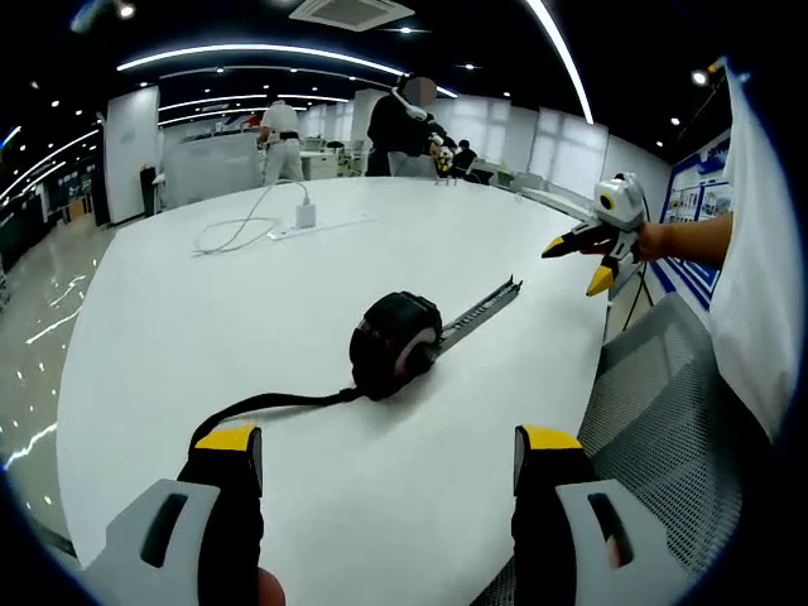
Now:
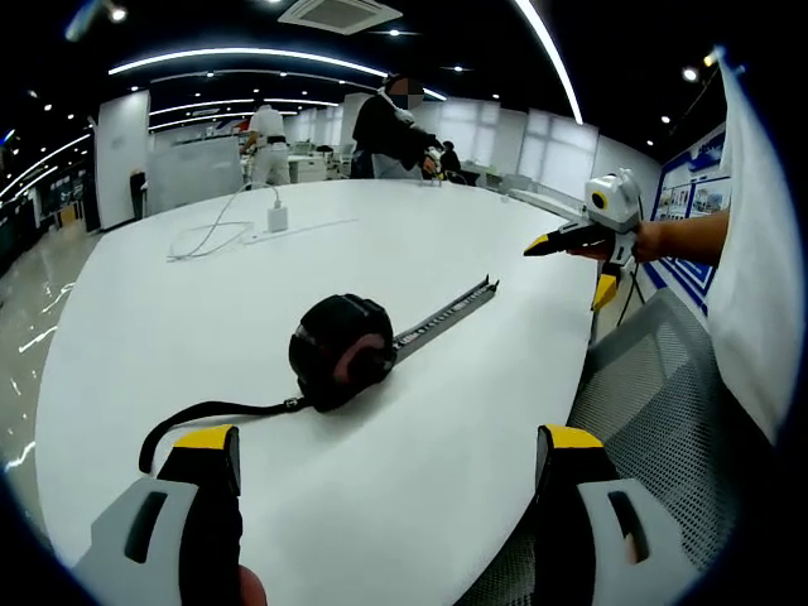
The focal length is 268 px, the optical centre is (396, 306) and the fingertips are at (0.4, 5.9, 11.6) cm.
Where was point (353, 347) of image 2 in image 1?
[412, 341]
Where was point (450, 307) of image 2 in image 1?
[480, 305]
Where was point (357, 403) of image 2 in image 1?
[404, 394]
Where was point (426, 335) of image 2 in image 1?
[461, 330]
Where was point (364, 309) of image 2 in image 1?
[422, 306]
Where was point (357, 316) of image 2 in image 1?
[418, 312]
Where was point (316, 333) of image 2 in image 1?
[380, 328]
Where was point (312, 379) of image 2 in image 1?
[371, 370]
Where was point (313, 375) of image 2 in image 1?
[373, 367]
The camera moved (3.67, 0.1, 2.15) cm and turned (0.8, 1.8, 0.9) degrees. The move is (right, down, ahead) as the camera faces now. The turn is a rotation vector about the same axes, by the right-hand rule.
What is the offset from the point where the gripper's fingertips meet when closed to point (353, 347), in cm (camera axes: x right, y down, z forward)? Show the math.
Match in image 1: (412, 341)
Lens distortion: small
Corrected for the turn = (412, 341) rotated by (-0.8, -1.8, -0.9) degrees = (404, 345)
Parallax in x = 404 - 353 = 51 px
Pixels from centre = 404 - 396 = 8 px
Depth = (focal length · move right - pixels from centre · move ahead) / parallax = (268 · 3.67 - 8 · 2.15) / 51 = (983.56 - 17.2) / 51 = 966.36 / 51 = 18.9 cm
Right of the camera = (x - centre x) · depth / focal length = (353 - 396) · 18.9 / 268 = -3.0 cm
Down from the camera = (y - centre y) · depth / focal length = (347 - 306) · 18.9 / 268 = 2.9 cm
Offset = (right, down, depth) - fingertips = (-3.0, 2.9, 18.9) - (0.4, 5.9, 11.6) = (-3.4, -3.0, 7.3) cm
Between the fingers? no
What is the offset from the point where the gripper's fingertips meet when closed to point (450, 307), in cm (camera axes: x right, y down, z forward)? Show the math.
Match in image 1: (480, 305)
Lens distortion: too large to triangulate
Estimated depth ≈ 35.2 cm
Right of the camera = (x - centre x) · depth / focal length = (450 - 396) · 35.2 / 268 = 7.1 cm
Down from the camera = (y - centre y) · depth / focal length = (307 - 306) · 35.2 / 268 = 0.1 cm
Offset = (right, down, depth) - fingertips = (7.1, 0.1, 35.2) - (0.4, 5.9, 11.6) = (6.7, -5.8, 23.6) cm
Between the fingers? no
